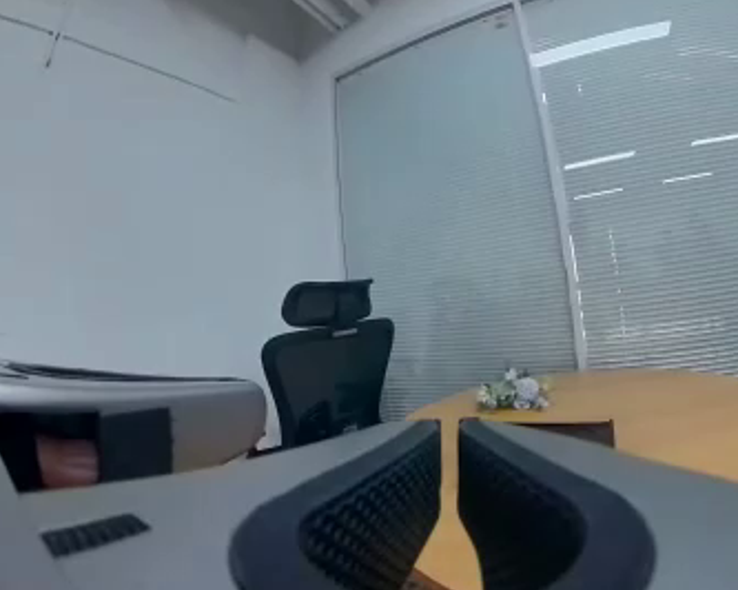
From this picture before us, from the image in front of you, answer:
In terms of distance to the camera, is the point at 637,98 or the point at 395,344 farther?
the point at 395,344

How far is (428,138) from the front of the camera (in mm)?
1376

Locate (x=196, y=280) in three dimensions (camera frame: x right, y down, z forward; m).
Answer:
(-0.695, -0.048, 1.332)

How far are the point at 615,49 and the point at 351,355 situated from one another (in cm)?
152.7

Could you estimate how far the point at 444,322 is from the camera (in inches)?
54.36

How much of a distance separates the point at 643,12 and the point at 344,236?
1682mm

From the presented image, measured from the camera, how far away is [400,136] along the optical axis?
146.4 centimetres

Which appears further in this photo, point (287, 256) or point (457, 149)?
point (287, 256)

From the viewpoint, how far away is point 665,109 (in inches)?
30.58

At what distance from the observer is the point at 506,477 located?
0.078 meters

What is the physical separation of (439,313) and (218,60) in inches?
64.36

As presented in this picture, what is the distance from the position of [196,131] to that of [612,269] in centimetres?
178.1

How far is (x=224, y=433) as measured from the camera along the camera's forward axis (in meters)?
0.129

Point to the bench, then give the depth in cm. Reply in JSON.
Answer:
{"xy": [732, 440], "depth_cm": 35.4}

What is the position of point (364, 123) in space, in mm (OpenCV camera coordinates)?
(-48, -861, 1581)

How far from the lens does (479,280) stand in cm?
127.6

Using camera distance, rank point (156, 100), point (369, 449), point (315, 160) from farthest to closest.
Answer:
point (315, 160) → point (156, 100) → point (369, 449)

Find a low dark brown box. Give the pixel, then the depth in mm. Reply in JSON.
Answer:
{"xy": [586, 429], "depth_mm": 481}

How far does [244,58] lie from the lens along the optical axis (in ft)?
5.096
